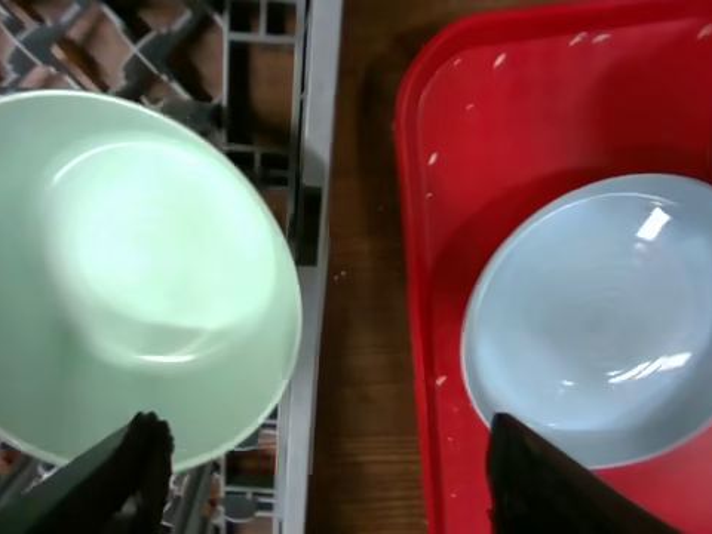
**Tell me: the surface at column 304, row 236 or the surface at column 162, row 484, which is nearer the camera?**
the surface at column 162, row 484

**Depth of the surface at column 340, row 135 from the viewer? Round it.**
10 inches

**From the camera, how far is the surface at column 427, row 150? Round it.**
11 inches

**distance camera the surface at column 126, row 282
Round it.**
7 inches

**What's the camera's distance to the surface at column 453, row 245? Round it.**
11 inches

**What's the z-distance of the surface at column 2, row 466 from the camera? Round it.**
12 inches

